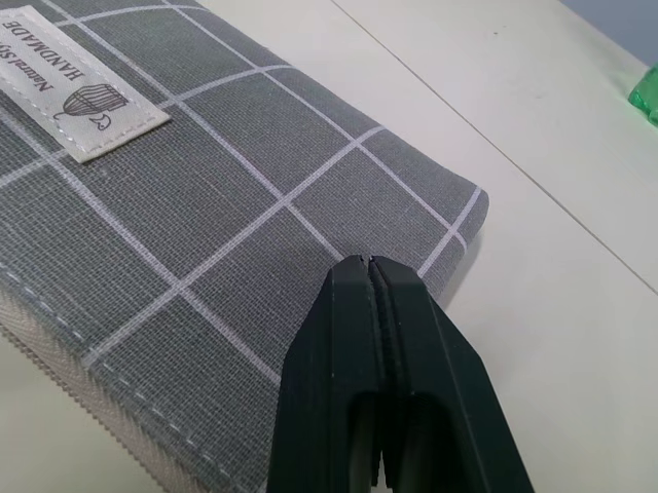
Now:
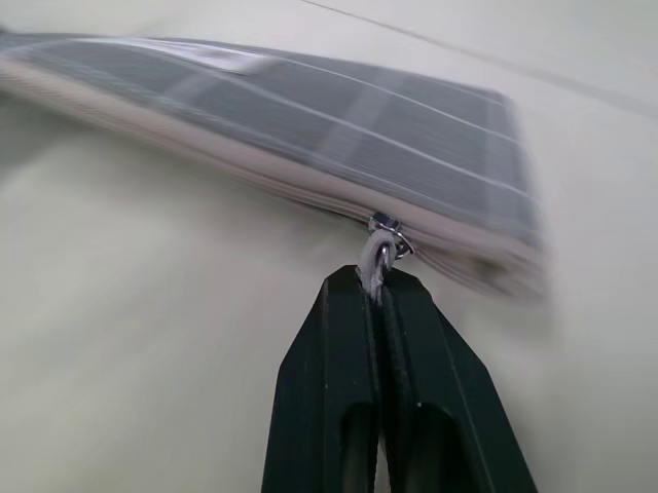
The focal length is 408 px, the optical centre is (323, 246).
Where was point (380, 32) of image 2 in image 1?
[392, 87]
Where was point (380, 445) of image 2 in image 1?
on the gripper
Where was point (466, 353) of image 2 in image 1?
on the gripper
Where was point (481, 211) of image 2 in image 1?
hidden
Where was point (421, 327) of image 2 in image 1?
on the gripper
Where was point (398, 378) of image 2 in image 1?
on the gripper
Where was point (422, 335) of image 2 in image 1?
on the gripper
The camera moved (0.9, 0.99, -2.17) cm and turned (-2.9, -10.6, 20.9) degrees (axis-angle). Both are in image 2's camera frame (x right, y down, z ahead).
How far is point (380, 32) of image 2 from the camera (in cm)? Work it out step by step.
In image 1: (392, 87)
Lens distortion: small
Without the rotation = (392, 87) rotated by (2.9, 10.6, -20.9) degrees = (403, 28)
Shift in x = 403 − 380 = 23 px
Pixels from centre = 403 − 323 = 80 px
Depth = (focal length × move right − pixels from centre × move ahead) / shift = (408 × 0.9 − 80 × (-2.17)) / 23 = (367.2 − (-173.6)) / 23 = 540.8 / 23 = 23.5 cm
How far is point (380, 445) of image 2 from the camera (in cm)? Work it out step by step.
In image 1: it moves with the camera, so can't triangulate
Depth by eye ≈ 6.5 cm
